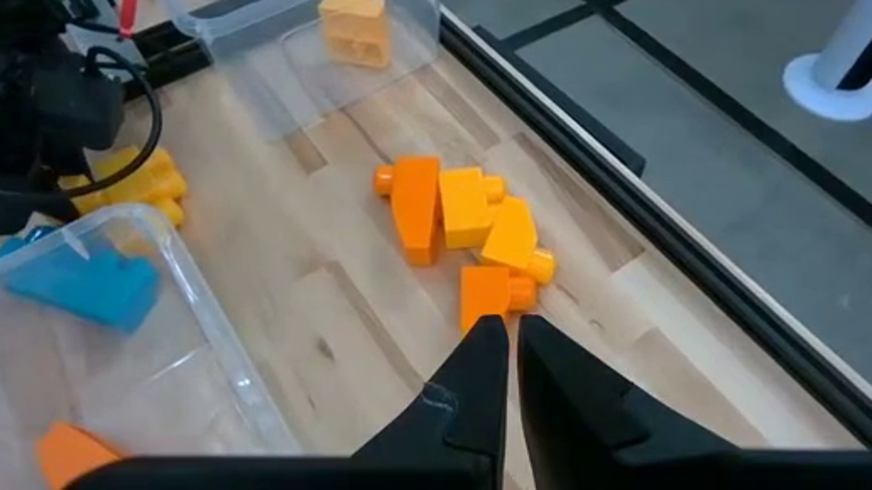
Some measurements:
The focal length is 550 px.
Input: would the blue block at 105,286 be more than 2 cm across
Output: yes
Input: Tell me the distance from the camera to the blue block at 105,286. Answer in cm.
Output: 42.4 cm
